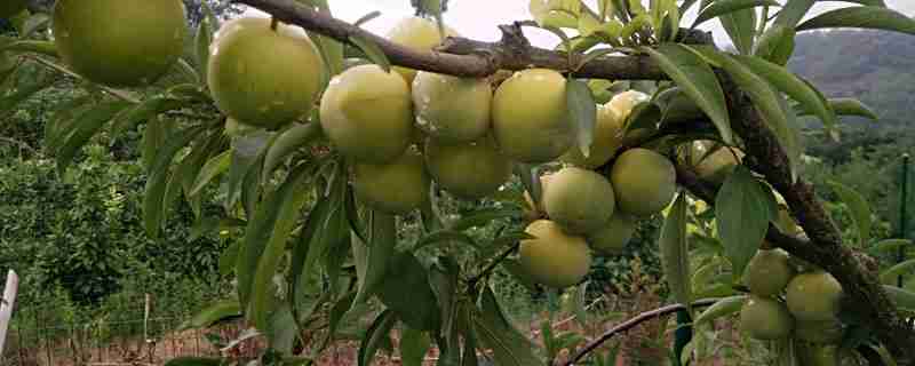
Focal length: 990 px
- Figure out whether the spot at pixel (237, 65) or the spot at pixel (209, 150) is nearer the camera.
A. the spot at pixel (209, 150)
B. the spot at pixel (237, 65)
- B.
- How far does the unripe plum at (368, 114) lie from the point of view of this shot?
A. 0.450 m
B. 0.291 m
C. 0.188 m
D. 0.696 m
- A.
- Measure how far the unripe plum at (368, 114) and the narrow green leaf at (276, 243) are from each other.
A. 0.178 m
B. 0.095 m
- B.
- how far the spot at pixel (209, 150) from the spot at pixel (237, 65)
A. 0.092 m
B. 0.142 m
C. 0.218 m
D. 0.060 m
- C.
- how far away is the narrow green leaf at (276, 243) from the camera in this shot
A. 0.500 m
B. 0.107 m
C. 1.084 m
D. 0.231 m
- A.
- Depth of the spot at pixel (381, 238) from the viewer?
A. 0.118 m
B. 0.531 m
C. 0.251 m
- B.
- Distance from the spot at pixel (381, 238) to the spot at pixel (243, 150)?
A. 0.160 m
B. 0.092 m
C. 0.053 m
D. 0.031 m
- B.
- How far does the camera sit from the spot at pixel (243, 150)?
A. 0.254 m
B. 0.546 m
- B.
